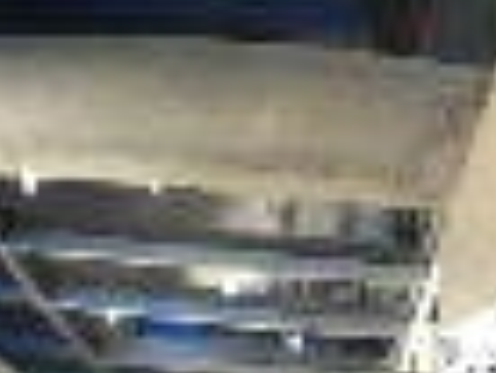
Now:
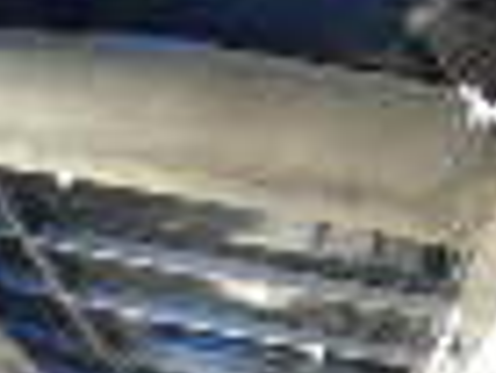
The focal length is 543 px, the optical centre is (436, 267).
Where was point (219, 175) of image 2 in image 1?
[184, 163]
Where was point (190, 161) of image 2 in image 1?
[154, 151]
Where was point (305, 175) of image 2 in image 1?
[269, 154]
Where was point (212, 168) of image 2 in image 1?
[176, 156]
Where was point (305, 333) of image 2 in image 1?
[284, 315]
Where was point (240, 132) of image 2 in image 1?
[210, 115]
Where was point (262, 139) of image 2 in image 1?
[232, 121]
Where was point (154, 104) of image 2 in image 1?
[123, 95]
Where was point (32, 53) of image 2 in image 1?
out of view
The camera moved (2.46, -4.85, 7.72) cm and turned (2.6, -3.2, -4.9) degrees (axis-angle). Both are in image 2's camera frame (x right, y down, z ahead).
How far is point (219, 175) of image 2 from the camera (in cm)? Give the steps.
Match in image 1: (184, 163)
Lens distortion: too large to triangulate
Depth by eye: about 182.5 cm
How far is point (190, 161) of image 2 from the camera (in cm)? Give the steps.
Match in image 1: (154, 151)
Lens distortion: too large to triangulate
Depth by eye: about 178.6 cm
